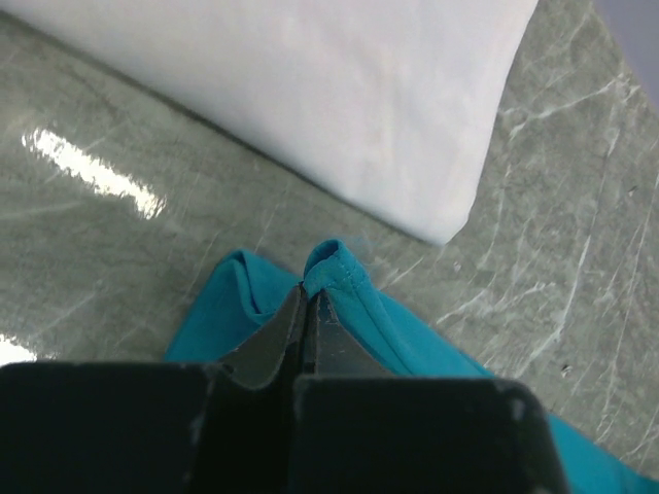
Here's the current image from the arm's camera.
Question: Find the real distance, not the image one, between pixel 44,51 and pixel 228,159. In inches, please. No need to be exact. Leave out the unit.
Answer: 3

Question: Which is nearer to us in this shot, pixel 44,51 or pixel 332,163?
Answer: pixel 44,51

Question: Please give distance of pixel 332,163 from pixel 649,308. In inches, please. No need to be exact. Leave out the unit.
Answer: 17

Question: If I'm looking through this camera, how far away is pixel 649,308 (inches)? No need to be exact. Leave out the unit.
Answer: 17

Question: Compute the depth difference, pixel 636,260 minus pixel 228,159. In inches, please. No need to be exact. Leave out the unit.
Answer: 8

Question: Could you estimate how far pixel 142,135 is from the camera (inches)? No need to be exact. Leave out the unit.
Answer: 7

